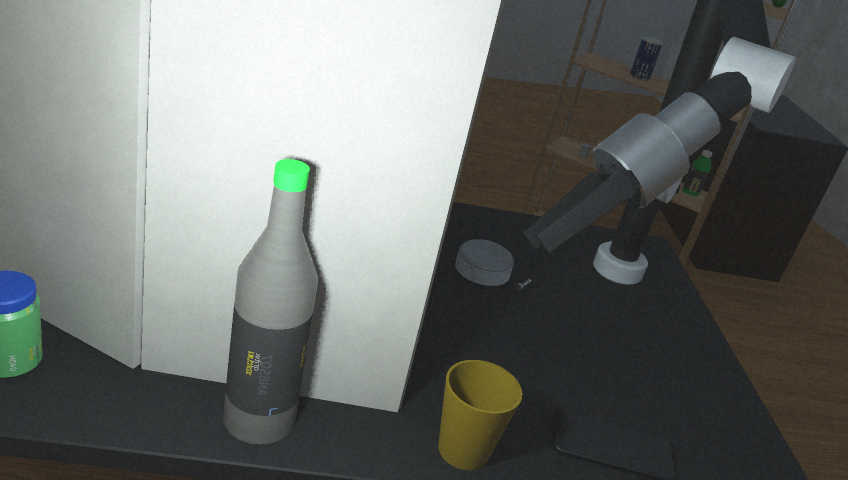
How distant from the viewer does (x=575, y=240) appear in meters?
1.330

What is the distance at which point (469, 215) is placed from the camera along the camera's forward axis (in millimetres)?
1329

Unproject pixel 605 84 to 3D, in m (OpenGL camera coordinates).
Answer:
(1.036, 0.888, -4.416)

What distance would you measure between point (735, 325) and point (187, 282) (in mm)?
2116

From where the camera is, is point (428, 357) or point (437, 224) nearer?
point (437, 224)

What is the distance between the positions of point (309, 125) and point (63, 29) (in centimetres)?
23.7

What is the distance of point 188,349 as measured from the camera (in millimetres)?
839

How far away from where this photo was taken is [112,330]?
0.837 m

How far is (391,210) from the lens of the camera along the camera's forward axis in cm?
74.8

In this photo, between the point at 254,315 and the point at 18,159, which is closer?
the point at 254,315

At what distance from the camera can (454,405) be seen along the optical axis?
0.783 meters

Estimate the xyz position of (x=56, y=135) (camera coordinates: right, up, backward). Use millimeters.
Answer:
(-360, 102, -757)

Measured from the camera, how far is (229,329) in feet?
2.705

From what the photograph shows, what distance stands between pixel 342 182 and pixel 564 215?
0.230 meters

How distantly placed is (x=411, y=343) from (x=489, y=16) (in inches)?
13.94

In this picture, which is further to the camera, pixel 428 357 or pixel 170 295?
pixel 428 357

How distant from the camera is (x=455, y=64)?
675mm

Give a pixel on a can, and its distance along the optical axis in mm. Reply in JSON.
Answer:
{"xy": [484, 263], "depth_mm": 1132}
